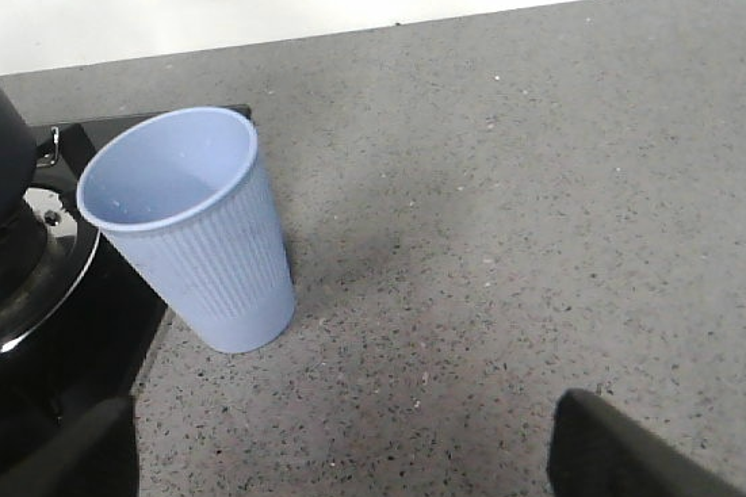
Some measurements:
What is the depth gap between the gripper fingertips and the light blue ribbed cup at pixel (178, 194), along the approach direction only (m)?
~0.231 m
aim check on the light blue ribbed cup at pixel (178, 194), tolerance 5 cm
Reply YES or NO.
NO
